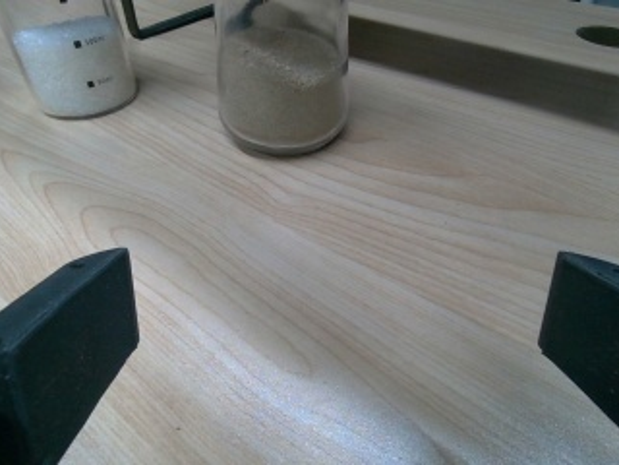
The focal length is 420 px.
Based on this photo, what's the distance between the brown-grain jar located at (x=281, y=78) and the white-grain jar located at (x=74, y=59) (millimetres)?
roughly 102 millimetres
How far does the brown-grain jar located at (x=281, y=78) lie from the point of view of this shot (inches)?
roughly 6.5 inches
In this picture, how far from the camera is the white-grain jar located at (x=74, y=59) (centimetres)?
roughly 18.9 centimetres
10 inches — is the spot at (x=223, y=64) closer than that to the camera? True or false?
true
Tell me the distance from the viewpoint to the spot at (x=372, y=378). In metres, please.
roughly 0.114 metres
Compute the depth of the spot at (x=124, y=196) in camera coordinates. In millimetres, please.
roughly 166 millimetres
